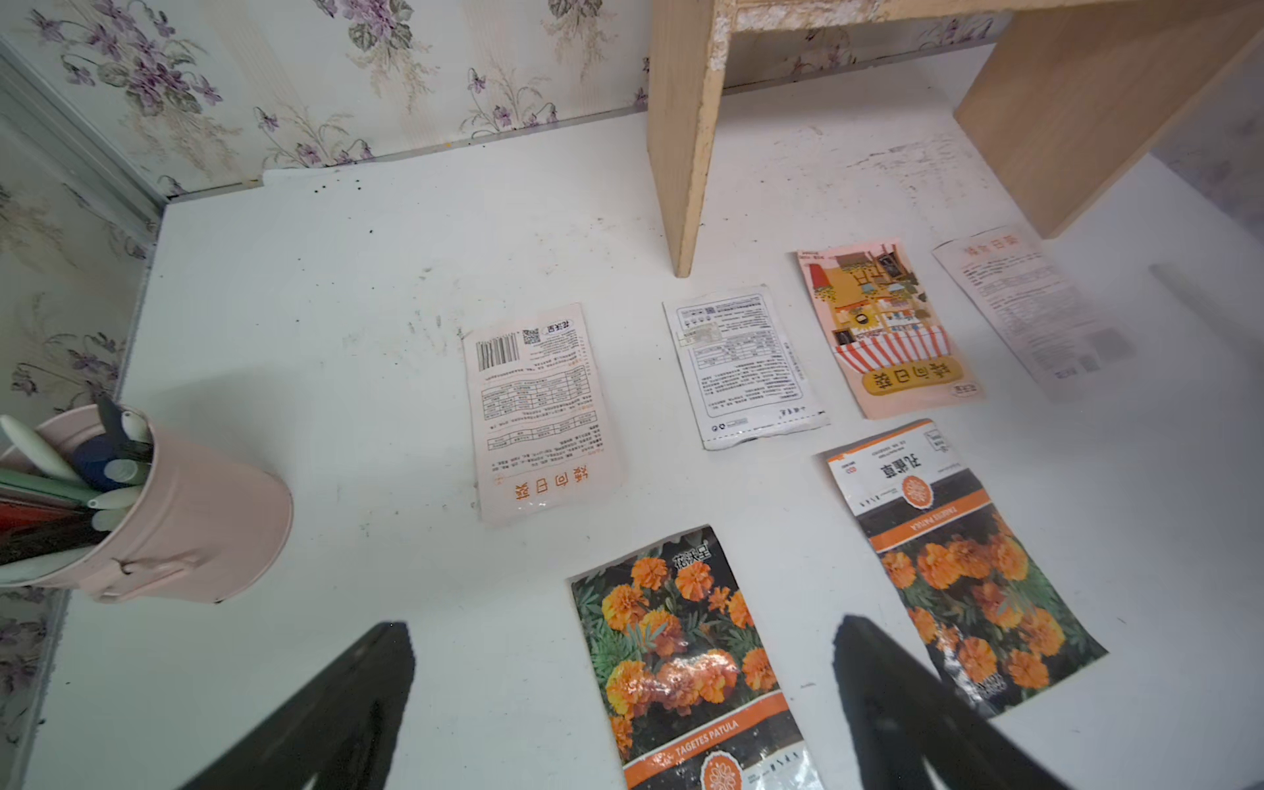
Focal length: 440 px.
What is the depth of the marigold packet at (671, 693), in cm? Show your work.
Real size: about 11.0 cm
Edge pixels: (609, 719), (766, 654)
Size in the image = sqrt((766 - 609)^2 + (719 - 654)^2) = 170 px
Depth = focal length * real size / size in the image = 440 * 11.0 / 170 = 28.5 cm
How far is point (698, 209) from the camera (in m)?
0.37
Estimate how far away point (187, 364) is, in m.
0.40
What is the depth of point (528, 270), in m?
0.45
